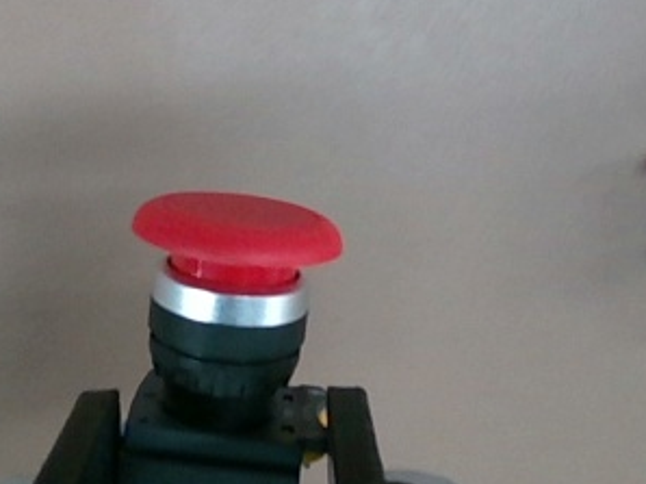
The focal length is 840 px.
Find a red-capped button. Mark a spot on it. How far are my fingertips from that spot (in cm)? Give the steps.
Where the fingertips would meet: at (220, 433), depth: about 16.4 cm
Red-capped button: at (235, 242), depth: about 14.9 cm
Forward = object depth - fingertip depth = 14.9 - 16.4 = -1.5 cm
Right of the fingertips: about 0.4 cm
Down from the fingertips: about -3.9 cm
Distance = sqrt(forward^2 + right^2 + down^2) = sqrt((-1.5)^2 + 0.4^2 + (-3.9)^2) = 4.2 cm
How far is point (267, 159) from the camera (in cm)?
33.3
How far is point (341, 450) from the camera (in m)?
0.134
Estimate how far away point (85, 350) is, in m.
0.336
